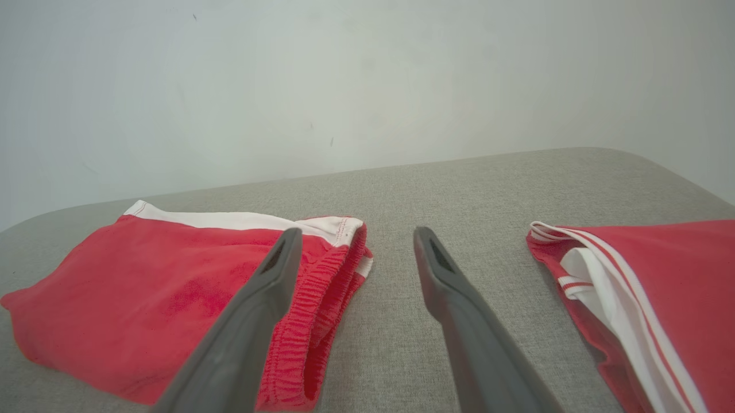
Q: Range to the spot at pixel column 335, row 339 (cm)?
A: 16.4 cm
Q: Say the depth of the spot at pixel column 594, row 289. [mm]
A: 148 mm
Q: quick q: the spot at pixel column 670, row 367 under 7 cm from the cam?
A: no
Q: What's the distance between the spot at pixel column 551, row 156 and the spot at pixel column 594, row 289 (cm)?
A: 23.2 cm
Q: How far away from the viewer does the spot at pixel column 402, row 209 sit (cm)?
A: 25.8 cm
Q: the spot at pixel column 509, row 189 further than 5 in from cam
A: yes
